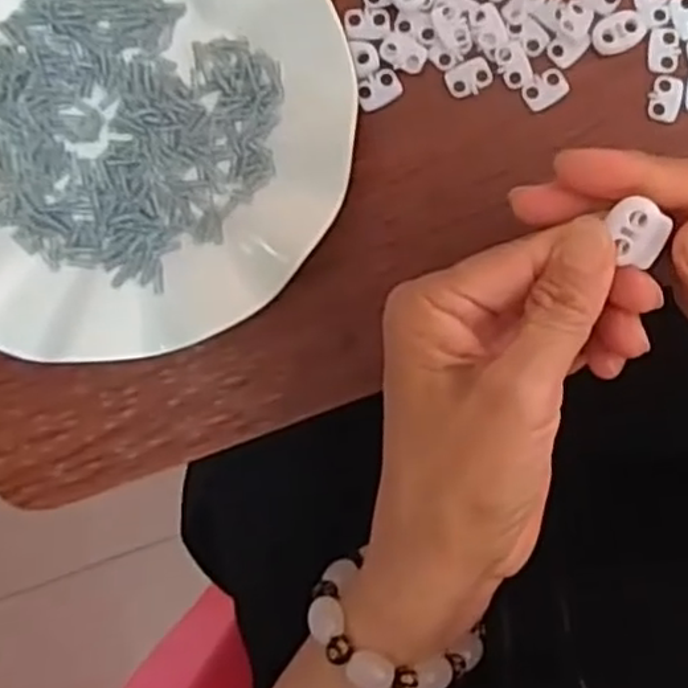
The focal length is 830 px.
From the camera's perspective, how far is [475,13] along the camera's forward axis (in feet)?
1.066

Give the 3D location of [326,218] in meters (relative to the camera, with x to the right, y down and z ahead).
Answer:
(-0.006, -0.049, 0.324)

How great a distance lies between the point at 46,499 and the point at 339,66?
0.695ft

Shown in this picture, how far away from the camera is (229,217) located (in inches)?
13.53

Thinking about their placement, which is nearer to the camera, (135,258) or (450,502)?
(450,502)

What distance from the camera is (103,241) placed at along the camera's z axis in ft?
1.160

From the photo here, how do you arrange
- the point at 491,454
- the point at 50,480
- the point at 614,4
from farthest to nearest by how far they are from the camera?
the point at 50,480
the point at 614,4
the point at 491,454

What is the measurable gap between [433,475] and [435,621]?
0.042 metres

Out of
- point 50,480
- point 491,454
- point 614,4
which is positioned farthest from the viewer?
point 50,480

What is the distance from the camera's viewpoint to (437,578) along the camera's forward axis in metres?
0.239

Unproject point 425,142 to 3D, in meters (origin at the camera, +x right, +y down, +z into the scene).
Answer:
(0.033, -0.084, 0.337)

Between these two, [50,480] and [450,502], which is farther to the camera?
[50,480]

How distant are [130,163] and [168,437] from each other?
11.3 cm

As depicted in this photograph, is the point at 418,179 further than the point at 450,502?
Yes

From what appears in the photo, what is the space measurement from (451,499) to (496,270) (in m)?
0.069

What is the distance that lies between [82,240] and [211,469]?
21.0 centimetres

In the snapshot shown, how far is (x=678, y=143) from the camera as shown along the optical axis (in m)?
0.317

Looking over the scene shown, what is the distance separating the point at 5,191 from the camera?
35.8 centimetres

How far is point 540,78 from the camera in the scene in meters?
0.324

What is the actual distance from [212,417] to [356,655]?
0.135m

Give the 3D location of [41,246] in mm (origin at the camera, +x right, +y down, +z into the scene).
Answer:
(-116, -40, 353)

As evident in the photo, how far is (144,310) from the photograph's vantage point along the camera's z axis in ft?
1.133

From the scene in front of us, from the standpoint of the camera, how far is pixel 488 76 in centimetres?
32.8
